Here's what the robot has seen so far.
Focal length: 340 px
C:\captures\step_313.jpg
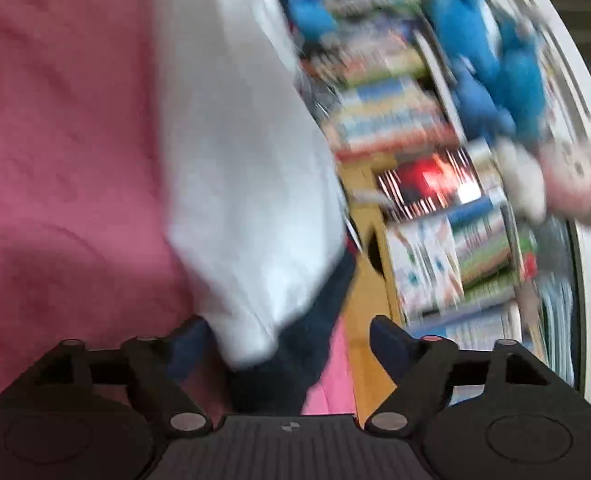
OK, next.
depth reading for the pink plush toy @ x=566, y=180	17.6 inches
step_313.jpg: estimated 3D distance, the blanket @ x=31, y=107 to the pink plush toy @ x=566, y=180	26.1 inches
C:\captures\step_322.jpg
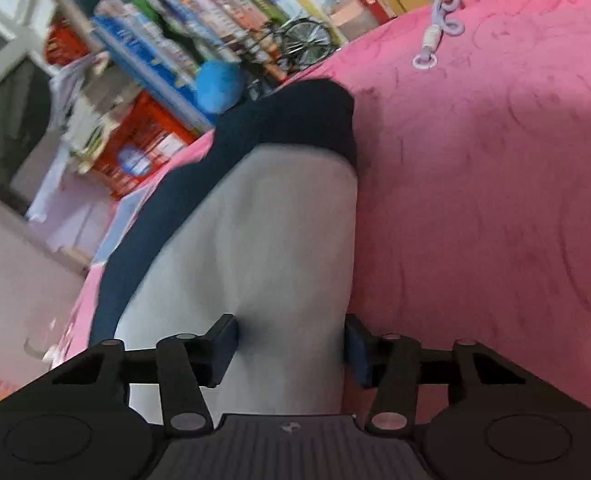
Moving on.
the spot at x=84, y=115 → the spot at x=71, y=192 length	11.2 inches
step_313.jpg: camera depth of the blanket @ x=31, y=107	3.7 inches
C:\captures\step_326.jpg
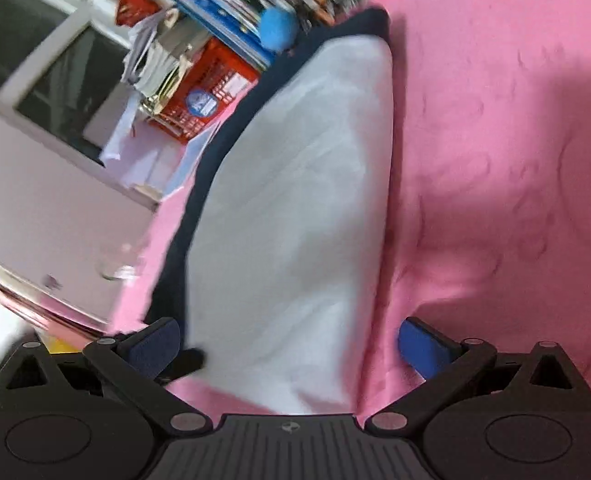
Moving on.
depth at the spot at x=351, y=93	8.3 inches
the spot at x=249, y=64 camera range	23.4 inches
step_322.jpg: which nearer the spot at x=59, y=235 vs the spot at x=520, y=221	the spot at x=520, y=221
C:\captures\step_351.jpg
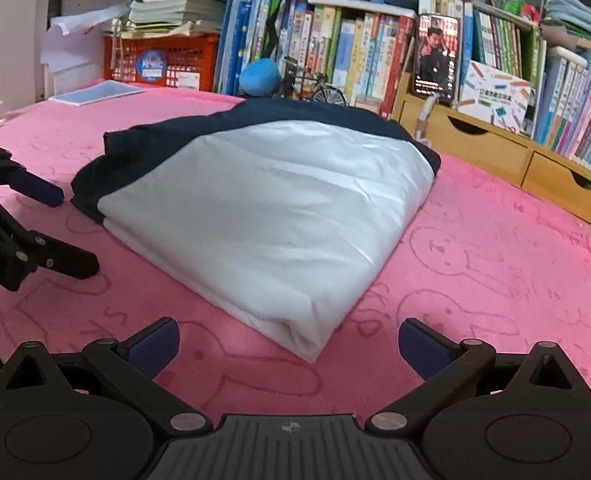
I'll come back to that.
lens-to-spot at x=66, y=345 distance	5.8 inches
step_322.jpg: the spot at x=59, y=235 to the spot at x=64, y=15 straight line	18.4 inches
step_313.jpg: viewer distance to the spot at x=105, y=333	4.6 inches
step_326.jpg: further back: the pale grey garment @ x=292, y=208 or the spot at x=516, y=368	the pale grey garment @ x=292, y=208
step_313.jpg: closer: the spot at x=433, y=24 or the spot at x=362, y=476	the spot at x=362, y=476
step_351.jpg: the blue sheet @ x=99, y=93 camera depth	24.4 inches
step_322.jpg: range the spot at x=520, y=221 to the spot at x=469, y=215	1.1 inches
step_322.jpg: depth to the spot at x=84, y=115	18.5 inches
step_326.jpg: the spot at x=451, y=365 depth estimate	2.9 inches
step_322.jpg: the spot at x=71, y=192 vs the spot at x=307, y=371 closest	the spot at x=307, y=371
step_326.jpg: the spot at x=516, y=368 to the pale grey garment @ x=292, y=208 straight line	6.2 inches
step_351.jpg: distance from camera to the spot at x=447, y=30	18.9 inches
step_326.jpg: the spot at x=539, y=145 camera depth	5.7 inches
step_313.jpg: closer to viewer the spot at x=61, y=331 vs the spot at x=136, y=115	the spot at x=61, y=331
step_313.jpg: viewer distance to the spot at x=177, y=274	6.7 inches
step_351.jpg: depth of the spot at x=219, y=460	1.8 inches
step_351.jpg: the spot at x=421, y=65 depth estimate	20.2 inches
